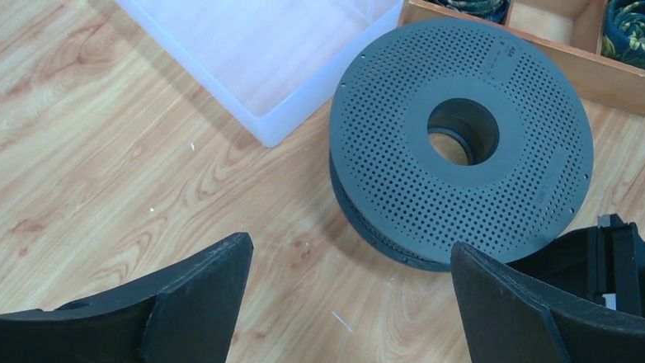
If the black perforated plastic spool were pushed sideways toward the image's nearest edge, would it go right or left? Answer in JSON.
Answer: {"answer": "right"}
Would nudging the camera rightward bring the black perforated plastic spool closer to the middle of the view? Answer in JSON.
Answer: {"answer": "yes"}
